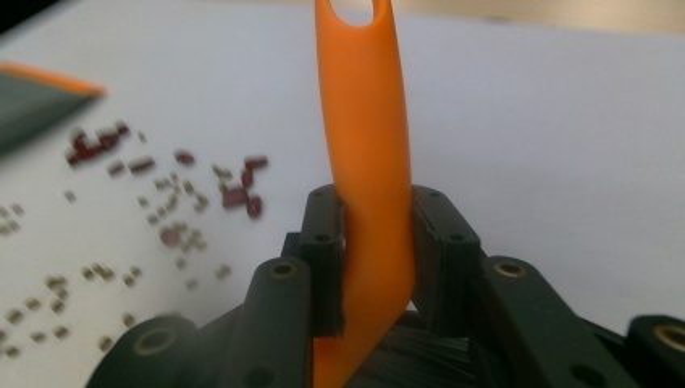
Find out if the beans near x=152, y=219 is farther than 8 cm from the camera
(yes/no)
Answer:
Yes
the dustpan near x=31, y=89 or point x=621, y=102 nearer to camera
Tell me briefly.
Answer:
Of the dustpan near x=31, y=89 and point x=621, y=102, the lower depth value goes to point x=621, y=102.
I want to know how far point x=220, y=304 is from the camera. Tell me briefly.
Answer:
From the viewpoint of this photo, point x=220, y=304 is 16.9 cm away.
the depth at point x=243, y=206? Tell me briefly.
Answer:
Point x=243, y=206 appears at a camera distance of 20.6 cm.
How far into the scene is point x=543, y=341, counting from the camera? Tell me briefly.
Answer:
The estimated depth of point x=543, y=341 from the camera is 5.0 cm.
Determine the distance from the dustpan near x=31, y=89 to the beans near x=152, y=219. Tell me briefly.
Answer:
Measured point to point, the dustpan near x=31, y=89 and the beans near x=152, y=219 are 24.5 cm apart.
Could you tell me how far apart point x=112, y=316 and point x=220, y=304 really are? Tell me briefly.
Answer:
The estimated distance from point x=220, y=304 to point x=112, y=316 is 5.7 cm.
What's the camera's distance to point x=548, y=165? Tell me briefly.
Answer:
In camera coordinates, point x=548, y=165 has a depth of 19.0 cm.
